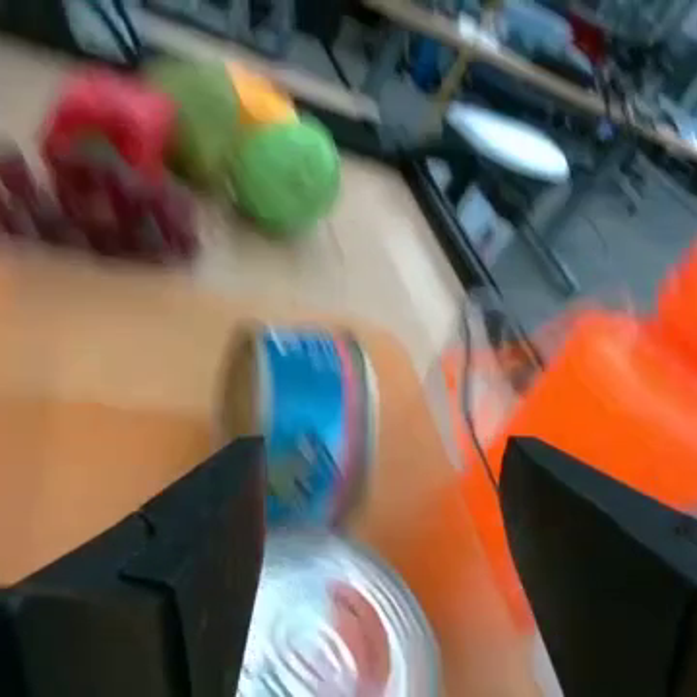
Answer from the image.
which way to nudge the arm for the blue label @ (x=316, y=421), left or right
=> Left, I think.
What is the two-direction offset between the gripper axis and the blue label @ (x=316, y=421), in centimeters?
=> Go 1.3 cm left and 4.4 cm down.
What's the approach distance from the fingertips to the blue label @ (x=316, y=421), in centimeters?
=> Approx. 10.1 cm.
